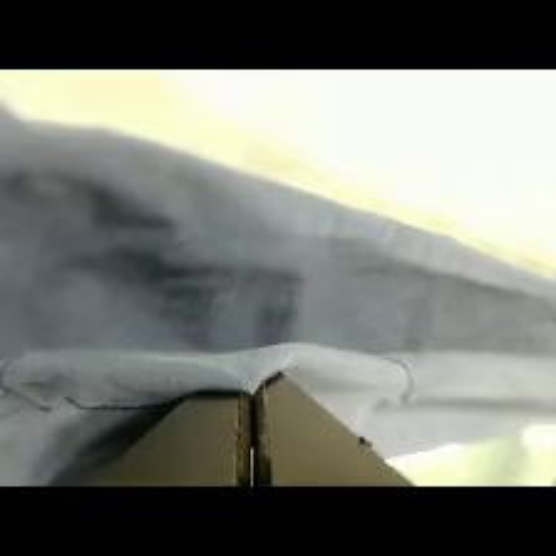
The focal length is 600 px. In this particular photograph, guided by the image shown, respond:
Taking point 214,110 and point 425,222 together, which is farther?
point 425,222

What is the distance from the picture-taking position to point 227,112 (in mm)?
253

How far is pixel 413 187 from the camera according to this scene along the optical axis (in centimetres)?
35.3

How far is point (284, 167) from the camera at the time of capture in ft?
0.927

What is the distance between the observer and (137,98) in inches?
8.83

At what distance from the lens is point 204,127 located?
0.812 feet

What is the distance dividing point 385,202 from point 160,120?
155 millimetres

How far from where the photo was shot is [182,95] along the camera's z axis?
23.7cm

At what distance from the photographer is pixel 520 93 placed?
0.399m

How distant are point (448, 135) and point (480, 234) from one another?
9.1 centimetres

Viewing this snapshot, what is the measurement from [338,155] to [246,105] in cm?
6.6

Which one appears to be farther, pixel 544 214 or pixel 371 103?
pixel 544 214

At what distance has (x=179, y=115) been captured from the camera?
23.8cm

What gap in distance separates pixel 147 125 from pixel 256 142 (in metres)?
0.056

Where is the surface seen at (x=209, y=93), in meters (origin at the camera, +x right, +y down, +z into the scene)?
(-0.020, -0.080, 0.245)

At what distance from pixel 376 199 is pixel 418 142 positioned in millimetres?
44

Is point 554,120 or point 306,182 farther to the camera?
point 554,120

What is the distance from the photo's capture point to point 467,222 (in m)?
0.404

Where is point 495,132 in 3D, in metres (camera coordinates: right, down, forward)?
(0.156, -0.102, 0.394)

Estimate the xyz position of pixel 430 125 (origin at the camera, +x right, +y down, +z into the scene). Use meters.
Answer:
(0.100, -0.094, 0.346)

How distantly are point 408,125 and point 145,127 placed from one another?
0.167 m
